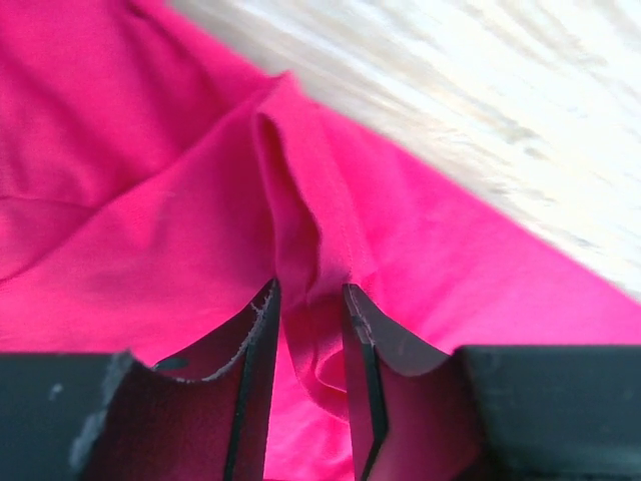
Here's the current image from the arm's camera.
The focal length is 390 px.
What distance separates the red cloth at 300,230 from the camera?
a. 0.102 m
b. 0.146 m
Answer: b. 0.146 m
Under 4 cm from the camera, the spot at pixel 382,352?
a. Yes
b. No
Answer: b. No
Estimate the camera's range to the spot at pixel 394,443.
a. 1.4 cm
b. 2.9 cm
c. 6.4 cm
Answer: c. 6.4 cm
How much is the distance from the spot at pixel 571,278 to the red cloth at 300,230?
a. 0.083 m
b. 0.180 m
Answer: b. 0.180 m
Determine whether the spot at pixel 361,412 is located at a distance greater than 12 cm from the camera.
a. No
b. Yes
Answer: a. No
